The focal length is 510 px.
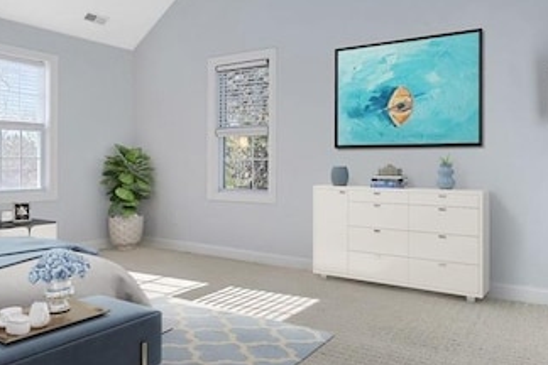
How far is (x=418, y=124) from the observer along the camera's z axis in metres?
4.65

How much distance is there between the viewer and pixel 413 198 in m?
4.34

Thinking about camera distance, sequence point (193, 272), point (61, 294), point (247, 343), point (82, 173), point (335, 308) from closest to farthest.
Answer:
1. point (61, 294)
2. point (247, 343)
3. point (335, 308)
4. point (193, 272)
5. point (82, 173)

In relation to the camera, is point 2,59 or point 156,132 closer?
point 2,59

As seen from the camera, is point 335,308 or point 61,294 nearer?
point 61,294

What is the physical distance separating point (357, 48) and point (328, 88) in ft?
1.60

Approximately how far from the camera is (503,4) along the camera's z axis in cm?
422

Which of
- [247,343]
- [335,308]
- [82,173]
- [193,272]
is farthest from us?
[82,173]

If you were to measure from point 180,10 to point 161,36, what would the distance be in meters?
0.42

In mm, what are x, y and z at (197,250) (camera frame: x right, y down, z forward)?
(-930, 815, 6183)

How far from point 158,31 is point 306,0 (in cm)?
216

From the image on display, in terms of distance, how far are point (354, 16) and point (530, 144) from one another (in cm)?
200

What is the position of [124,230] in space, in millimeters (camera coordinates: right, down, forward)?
(-1839, 584, 6273)

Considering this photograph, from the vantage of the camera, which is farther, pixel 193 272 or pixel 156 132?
pixel 156 132

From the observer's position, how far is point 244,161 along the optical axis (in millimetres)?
5963

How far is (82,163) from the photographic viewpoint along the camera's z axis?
20.0 feet

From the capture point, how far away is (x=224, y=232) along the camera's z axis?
5.99m

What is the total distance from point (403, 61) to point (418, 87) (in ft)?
0.92

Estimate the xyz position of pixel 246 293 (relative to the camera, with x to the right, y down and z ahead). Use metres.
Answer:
(-0.24, 0.93, 4.39)

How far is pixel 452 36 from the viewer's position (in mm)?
4440

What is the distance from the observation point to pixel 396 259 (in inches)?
176

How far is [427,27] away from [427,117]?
2.63ft

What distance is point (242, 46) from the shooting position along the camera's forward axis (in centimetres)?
572
